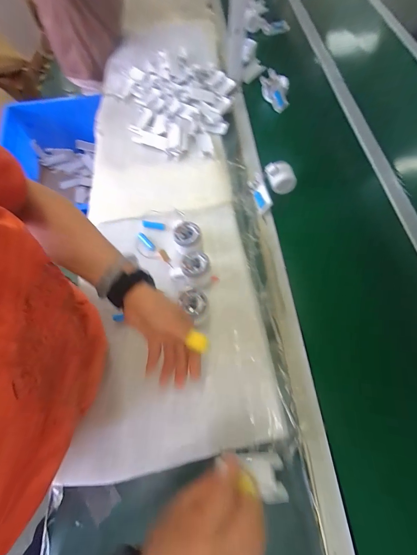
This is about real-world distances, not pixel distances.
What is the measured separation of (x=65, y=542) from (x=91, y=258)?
1.340ft

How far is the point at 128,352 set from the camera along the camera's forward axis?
0.472 m

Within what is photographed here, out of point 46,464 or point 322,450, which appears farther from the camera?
point 322,450

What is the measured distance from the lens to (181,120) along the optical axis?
0.732 metres

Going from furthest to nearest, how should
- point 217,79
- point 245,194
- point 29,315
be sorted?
point 217,79
point 245,194
point 29,315

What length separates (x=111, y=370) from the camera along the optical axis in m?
0.457

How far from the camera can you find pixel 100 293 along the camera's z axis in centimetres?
34.2

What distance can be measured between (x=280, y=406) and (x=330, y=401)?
51.2cm

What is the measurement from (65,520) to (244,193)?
700 mm

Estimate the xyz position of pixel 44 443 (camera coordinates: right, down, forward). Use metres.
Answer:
(-0.143, 0.145, 0.222)

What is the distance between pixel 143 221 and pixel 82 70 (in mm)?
754

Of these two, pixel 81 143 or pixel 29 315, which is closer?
pixel 29 315

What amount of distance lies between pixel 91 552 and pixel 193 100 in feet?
3.329

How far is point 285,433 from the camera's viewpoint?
1.373 feet

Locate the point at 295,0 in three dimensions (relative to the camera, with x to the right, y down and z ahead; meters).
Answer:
(0.473, -1.513, 1.389)

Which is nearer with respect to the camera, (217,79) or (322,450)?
(322,450)

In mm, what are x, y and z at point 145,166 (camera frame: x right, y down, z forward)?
(-174, -306, 705)

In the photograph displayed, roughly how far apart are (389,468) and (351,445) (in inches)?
3.55

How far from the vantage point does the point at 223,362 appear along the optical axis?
18.65 inches

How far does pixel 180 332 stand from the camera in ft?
1.067

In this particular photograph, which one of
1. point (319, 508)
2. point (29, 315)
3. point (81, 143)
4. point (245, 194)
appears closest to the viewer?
point (29, 315)

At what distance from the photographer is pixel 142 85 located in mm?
795

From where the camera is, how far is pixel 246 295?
0.532 metres
